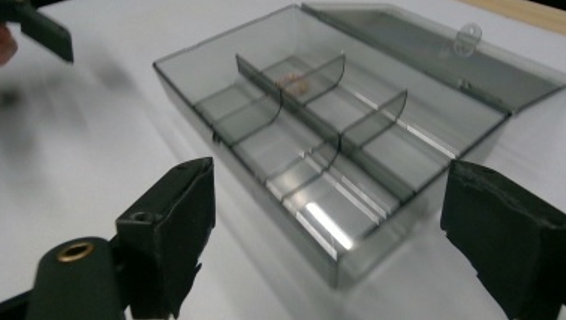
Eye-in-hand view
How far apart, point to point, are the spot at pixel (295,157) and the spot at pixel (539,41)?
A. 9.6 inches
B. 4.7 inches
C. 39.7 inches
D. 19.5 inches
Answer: A. 9.6 inches
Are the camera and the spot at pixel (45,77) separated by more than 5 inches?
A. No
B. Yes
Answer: B. Yes
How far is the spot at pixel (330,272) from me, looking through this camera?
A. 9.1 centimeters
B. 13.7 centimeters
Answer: B. 13.7 centimeters
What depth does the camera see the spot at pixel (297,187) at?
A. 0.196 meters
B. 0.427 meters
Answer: A. 0.196 meters
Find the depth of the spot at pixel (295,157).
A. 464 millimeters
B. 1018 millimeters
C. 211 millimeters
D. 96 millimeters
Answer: C. 211 millimeters
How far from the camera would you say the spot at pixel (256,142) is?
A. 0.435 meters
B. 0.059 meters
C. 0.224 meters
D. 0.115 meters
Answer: C. 0.224 meters
